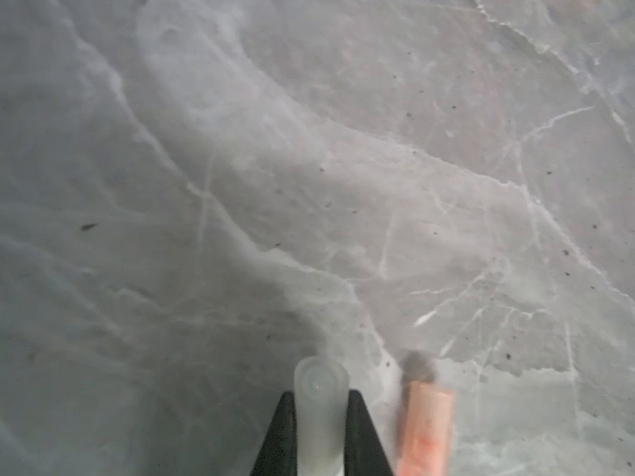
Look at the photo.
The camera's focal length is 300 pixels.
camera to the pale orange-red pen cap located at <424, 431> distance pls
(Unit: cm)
10.6

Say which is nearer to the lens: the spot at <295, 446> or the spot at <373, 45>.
spot at <295, 446>

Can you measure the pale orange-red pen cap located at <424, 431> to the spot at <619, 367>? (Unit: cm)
13.0

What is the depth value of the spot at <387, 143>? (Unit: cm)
12.4

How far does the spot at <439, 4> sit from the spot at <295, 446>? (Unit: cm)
17.5

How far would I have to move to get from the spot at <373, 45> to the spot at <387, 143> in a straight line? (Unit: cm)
4.0

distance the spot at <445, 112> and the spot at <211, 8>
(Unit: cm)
10.1

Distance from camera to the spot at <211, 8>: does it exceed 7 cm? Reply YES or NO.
YES

